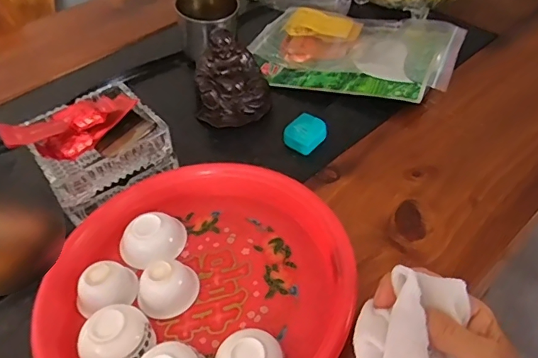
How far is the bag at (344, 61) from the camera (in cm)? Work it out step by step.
Endpoints: (248, 46), (453, 71)
Physical span: about 27.9 cm
Apparent span = sqrt((453 - 248)^2 + (71 - 46)^2) = 207 px
Focal length: about 470 px
Depth = focal length * physical span / apparent span = 470 * 27.9 / 207 = 63.3 cm
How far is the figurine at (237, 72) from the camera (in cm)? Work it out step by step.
Endpoints: (221, 28), (221, 128)
Physical span: about 12.3 cm
Apparent span = 128 - 28 = 100 px
Depth = focal length * physical span / apparent span = 470 * 12.3 / 100 = 57.8 cm
